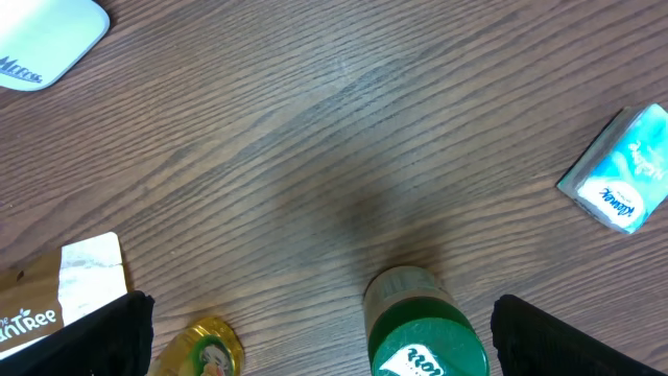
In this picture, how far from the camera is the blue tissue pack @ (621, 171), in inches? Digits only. 9
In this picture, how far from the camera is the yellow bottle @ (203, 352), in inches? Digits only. 9
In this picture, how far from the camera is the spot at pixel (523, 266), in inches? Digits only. 10
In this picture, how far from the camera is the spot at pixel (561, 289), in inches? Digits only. 10
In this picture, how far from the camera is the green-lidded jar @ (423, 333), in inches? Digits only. 7
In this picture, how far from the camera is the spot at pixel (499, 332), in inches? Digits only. 4
